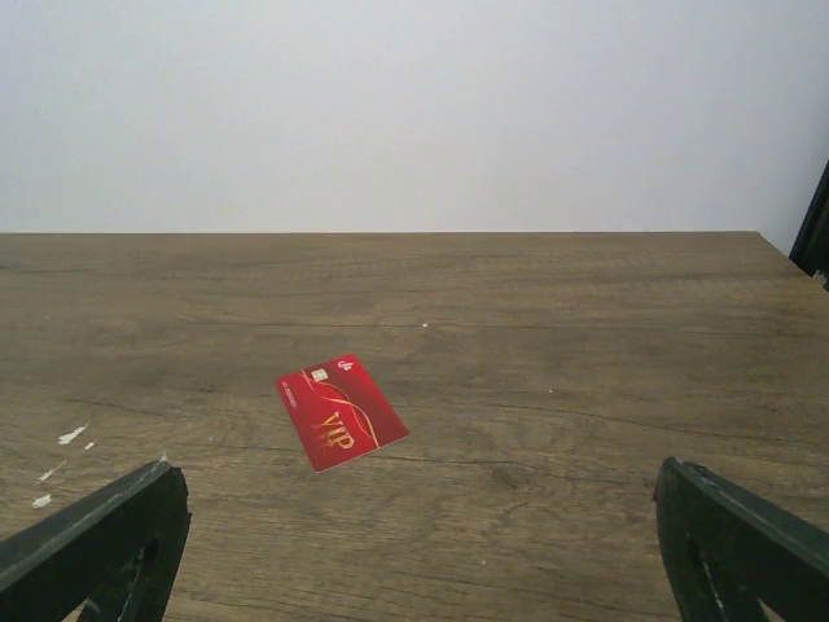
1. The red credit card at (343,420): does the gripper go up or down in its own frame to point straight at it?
Down.
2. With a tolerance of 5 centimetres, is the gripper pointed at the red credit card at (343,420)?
No.
